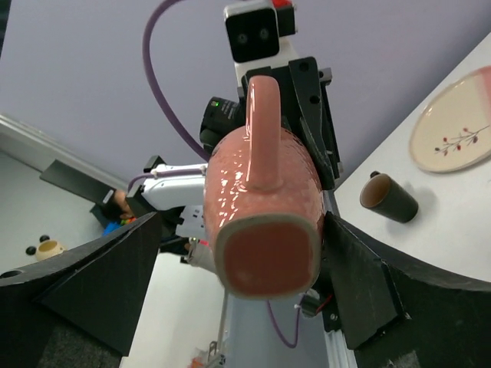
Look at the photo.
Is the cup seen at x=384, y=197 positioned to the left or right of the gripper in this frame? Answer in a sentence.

Relative to the gripper, the cup seen at x=384, y=197 is on the right.

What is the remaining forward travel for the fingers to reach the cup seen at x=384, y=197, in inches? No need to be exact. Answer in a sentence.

Along where the gripper points, the separation between its tips and the cup seen at x=384, y=197 is 9 in.

